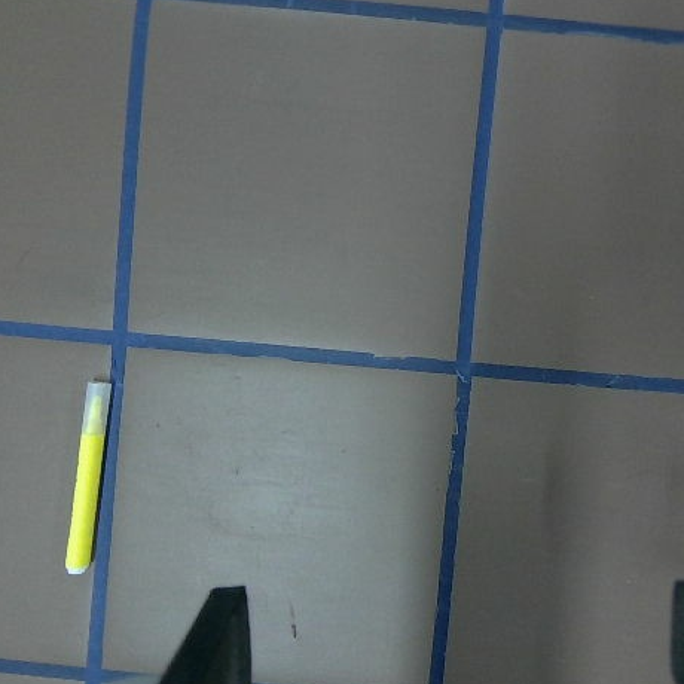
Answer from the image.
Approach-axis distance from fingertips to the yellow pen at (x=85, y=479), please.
Approximately 30.5 centimetres.
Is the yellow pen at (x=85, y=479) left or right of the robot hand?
Left.
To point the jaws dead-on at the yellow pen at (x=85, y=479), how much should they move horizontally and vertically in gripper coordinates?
Left by 23.0 centimetres and down by 6.3 centimetres.
